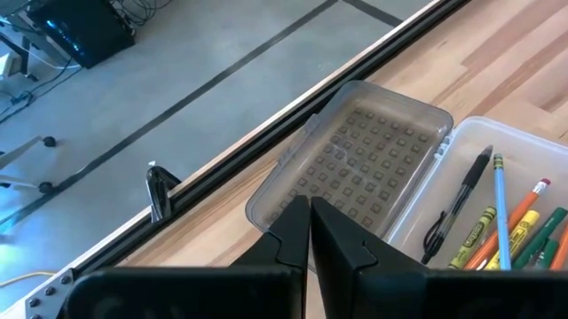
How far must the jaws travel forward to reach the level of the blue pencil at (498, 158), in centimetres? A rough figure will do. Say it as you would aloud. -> Eighteen centimetres.
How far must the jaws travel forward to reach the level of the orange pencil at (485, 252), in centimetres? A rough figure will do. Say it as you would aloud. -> Eleven centimetres.
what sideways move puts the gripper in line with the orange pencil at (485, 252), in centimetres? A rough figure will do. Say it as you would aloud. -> Right seventeen centimetres.
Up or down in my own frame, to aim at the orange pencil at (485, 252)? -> Down.
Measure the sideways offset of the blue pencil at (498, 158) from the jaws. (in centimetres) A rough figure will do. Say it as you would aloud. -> Right twenty centimetres.
